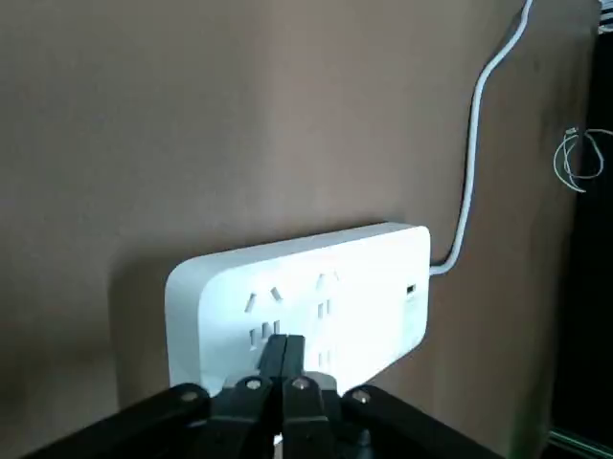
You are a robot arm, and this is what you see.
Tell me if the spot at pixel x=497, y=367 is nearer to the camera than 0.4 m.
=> No
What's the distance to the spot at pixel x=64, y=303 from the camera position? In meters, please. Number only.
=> 0.123
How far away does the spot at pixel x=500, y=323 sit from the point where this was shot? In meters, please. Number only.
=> 0.535
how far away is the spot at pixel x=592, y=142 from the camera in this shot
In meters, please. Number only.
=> 0.930
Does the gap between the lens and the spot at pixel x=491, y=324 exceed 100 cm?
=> No
